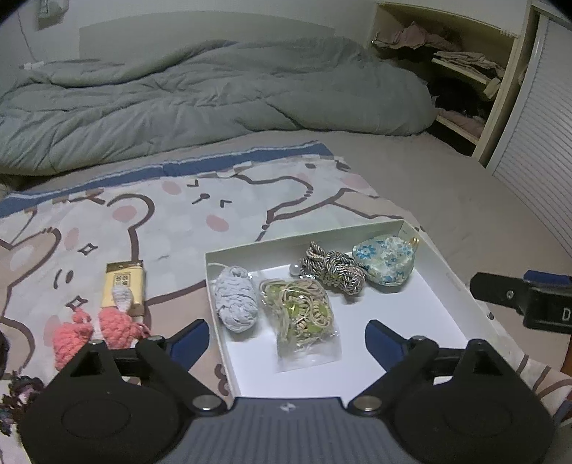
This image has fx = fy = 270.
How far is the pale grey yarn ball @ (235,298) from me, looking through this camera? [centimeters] Approx. 28 cm
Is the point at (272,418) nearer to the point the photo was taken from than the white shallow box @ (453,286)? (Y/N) Y
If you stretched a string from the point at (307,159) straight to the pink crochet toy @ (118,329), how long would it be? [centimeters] Approx. 50 cm
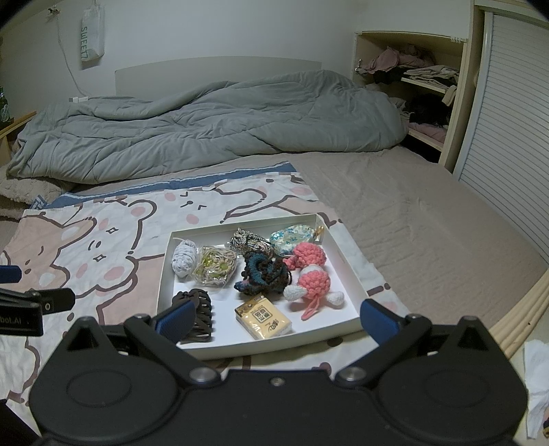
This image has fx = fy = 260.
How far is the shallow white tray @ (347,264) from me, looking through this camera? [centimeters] Approx. 43 cm
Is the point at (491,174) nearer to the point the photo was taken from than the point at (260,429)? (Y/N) N
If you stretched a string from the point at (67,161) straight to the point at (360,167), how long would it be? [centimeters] Approx. 109 cm
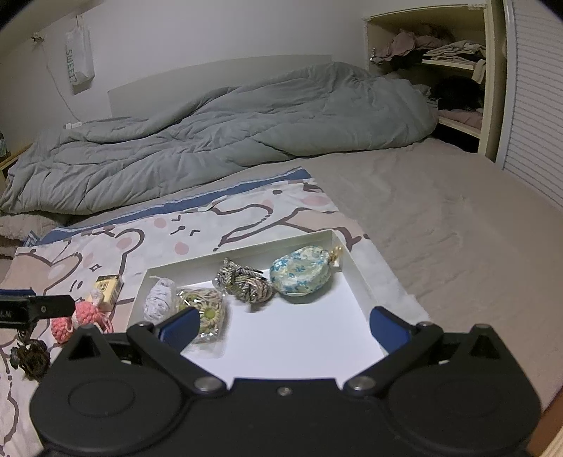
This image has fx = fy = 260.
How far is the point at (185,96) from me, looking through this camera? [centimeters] Approx. 105 cm
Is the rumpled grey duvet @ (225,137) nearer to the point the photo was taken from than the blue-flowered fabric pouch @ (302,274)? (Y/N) N
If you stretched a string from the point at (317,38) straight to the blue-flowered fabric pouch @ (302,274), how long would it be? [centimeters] Approx. 133 cm
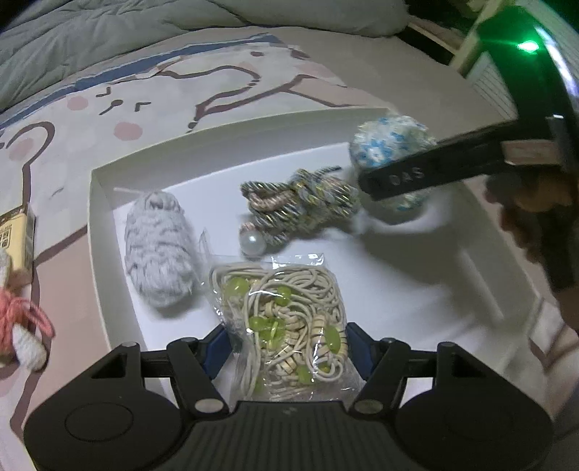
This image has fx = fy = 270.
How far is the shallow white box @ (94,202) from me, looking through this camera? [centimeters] Approx. 15 cm
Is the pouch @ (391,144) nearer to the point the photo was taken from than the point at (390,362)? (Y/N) N
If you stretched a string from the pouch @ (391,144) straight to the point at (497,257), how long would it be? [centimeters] Approx. 16 cm
